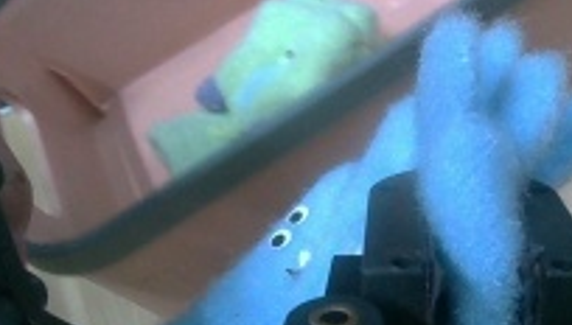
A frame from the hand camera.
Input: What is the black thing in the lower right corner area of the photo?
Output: Part of the gripper
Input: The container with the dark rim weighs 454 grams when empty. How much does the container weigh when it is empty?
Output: It weighs 454 grams when empty.
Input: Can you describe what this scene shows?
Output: A pink container with a dark rim holds a soft, pale green object with a purple tip. In front of it is a fuzzy blue item with small googly eyes, next to black gripper parts. A pale wooden surface shows at the edges.
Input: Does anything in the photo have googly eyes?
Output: Yes, a fuzzy item in the photo has googly eyes.
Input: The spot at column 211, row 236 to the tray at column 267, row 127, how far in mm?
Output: Looks like 51 millimeters.
